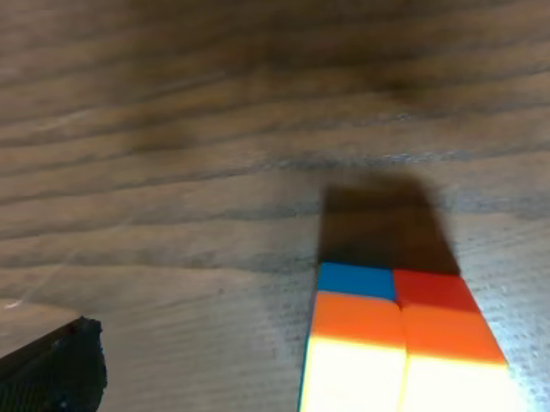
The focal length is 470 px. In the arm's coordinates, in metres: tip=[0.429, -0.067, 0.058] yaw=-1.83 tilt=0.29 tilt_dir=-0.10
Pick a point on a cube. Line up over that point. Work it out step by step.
Cube: pixel (393, 351)
Spot straight below the gripper: (328, 245)
Offset right in the picture ≈ 0.018 m
Offset up in the picture ≈ -0.011 m
Picture right, in the arm's axes = (cos(yaw), sin(yaw)) = (cos(-1.83), sin(-1.83)) = (-0.256, -0.967)
Picture up, in the arm's axes = (-sin(yaw), cos(yaw)) = (0.967, -0.256)
Move = offset right * picture right + offset up * picture up = 0.018 * (-0.256, -0.967) + (-0.011) * (0.967, -0.256) = (-0.015, -0.015) m
Target = tip + move = (0.429, -0.067) + (-0.015, -0.015) = (0.414, -0.082) m
Distance to move = sqrt((-0.015)^2 + (-0.015)^2) = 0.021 m
Already lined up (within 0.02 m)? 0.021 >= 0.02, so no
